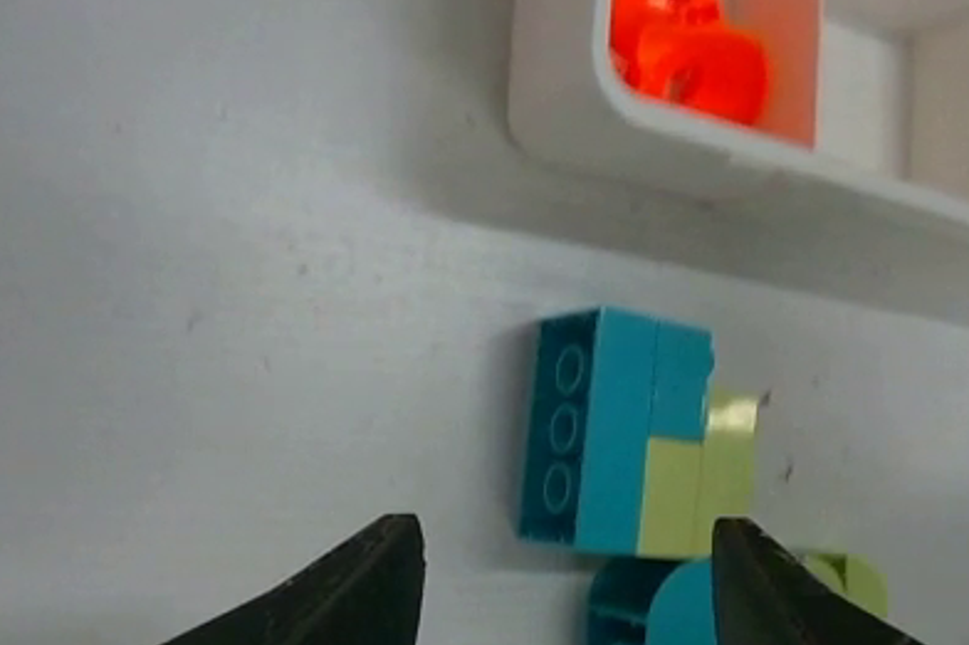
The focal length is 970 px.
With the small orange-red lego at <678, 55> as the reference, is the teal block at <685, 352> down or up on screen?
Down
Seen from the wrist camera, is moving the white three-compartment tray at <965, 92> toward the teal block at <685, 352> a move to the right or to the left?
Left
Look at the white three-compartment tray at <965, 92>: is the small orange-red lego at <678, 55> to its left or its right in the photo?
Left
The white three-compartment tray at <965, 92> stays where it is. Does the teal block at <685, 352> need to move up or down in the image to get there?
Up
